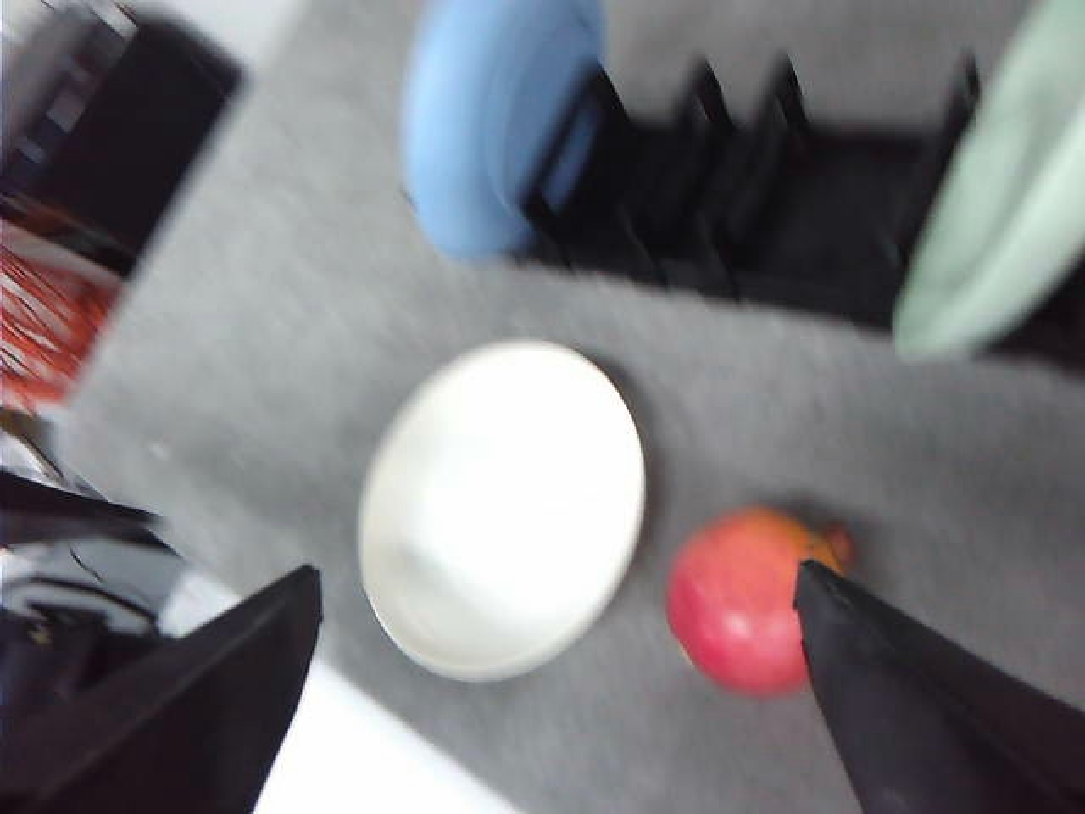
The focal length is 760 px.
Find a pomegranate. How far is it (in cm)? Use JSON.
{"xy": [741, 597], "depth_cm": 31.2}
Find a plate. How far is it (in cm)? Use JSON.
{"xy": [504, 502], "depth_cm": 47.4}
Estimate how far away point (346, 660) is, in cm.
50.0
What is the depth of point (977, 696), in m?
0.08
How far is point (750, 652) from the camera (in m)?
0.31
